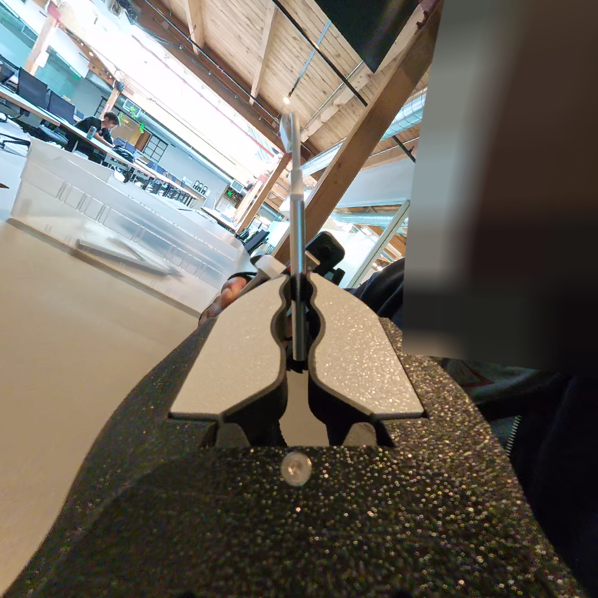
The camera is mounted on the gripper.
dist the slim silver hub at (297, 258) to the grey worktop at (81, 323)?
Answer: 227 millimetres
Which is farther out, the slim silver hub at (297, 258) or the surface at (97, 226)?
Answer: the surface at (97, 226)
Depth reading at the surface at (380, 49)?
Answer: 1776 millimetres
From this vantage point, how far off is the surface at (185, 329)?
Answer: 335 millimetres
